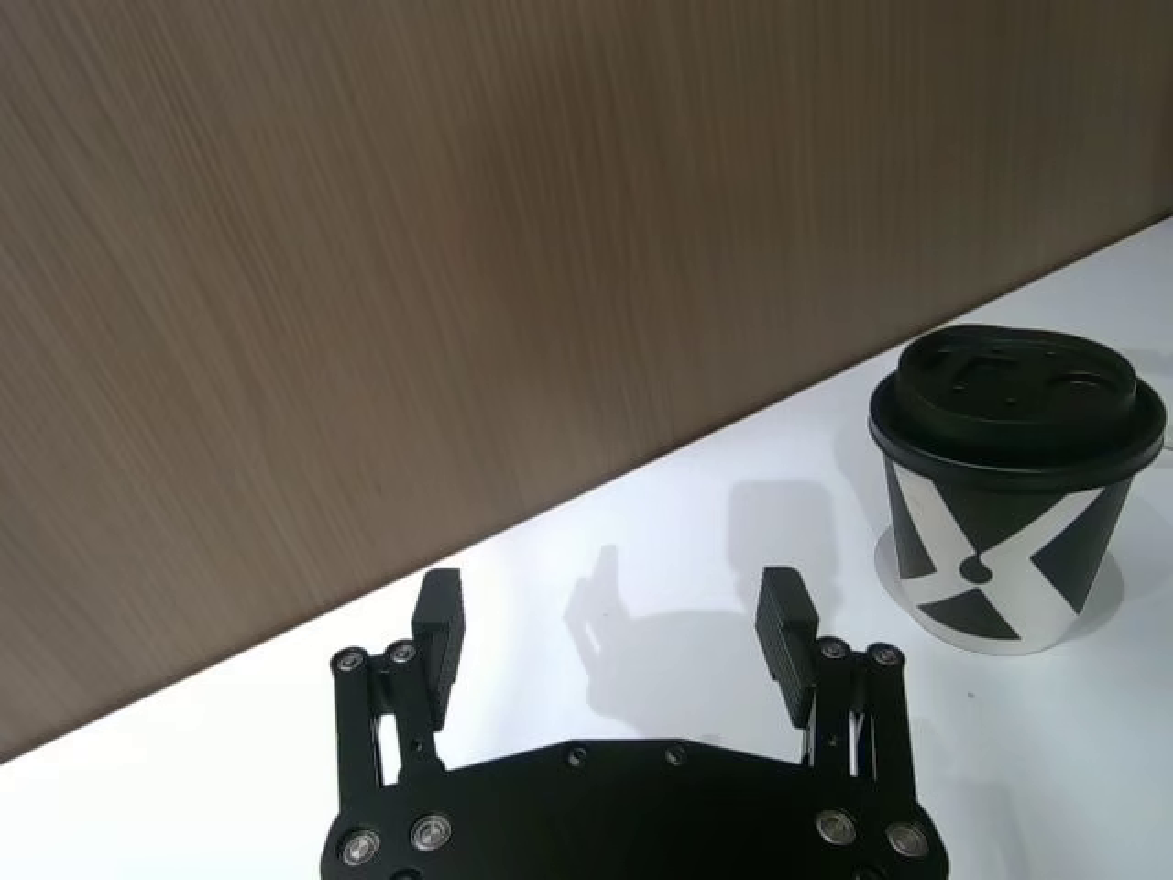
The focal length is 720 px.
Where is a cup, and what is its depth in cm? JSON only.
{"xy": [1016, 435], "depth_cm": 21.4}
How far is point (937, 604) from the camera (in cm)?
26.7
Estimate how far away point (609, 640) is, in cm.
31.4
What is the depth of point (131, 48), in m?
0.258
